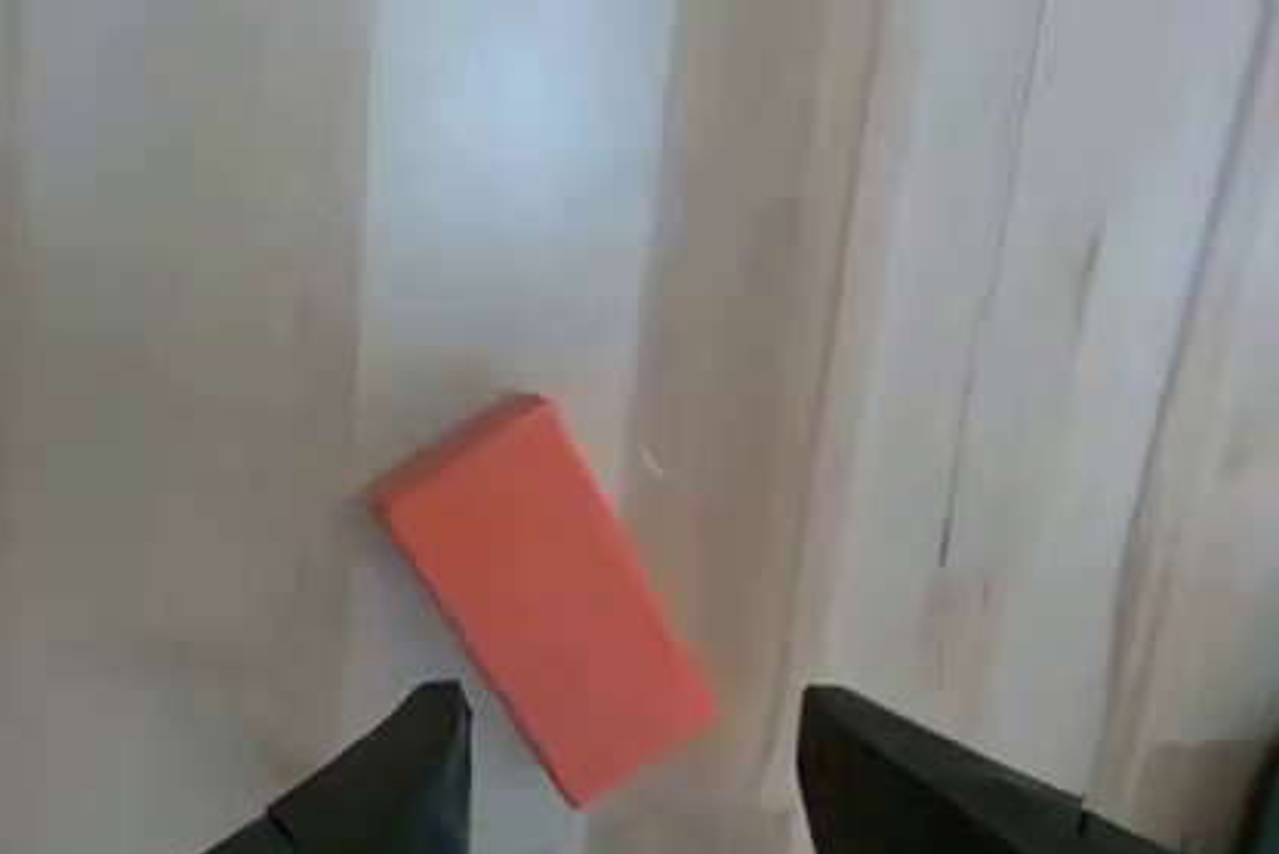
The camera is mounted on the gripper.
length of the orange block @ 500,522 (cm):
6.2
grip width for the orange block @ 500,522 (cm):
2.9
